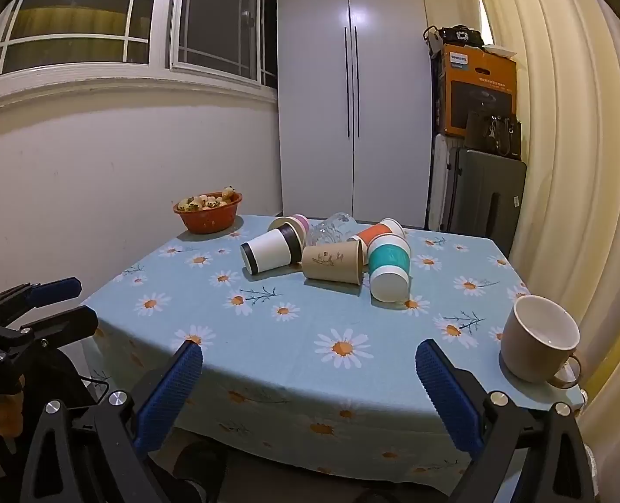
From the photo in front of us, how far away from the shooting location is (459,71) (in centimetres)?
100.0

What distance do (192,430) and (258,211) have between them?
141.0 centimetres

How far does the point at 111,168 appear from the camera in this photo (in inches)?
24.56

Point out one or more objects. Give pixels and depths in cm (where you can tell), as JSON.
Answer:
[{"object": "clear glass", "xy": [332, 229]}, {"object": "beige mug", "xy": [538, 340]}, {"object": "blue daisy cloth", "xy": [310, 320], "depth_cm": 33.7}]

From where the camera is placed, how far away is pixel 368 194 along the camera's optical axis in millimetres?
1740

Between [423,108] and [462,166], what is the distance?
0.584 meters

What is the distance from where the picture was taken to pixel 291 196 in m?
1.898

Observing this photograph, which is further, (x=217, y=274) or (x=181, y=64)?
(x=181, y=64)

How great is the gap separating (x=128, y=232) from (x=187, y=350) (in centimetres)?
84.6

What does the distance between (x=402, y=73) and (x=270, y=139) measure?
97.9 centimetres

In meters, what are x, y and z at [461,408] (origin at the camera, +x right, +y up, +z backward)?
(0.049, -0.049, -0.064)

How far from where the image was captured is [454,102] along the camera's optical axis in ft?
3.615

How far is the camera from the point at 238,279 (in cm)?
43.6

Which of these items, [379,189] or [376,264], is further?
[379,189]

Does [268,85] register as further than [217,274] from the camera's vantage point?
Yes

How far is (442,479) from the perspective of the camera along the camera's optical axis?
9.95 inches

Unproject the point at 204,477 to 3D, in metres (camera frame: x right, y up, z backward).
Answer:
(-0.232, -0.490, -0.392)

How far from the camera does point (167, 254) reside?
1.767ft
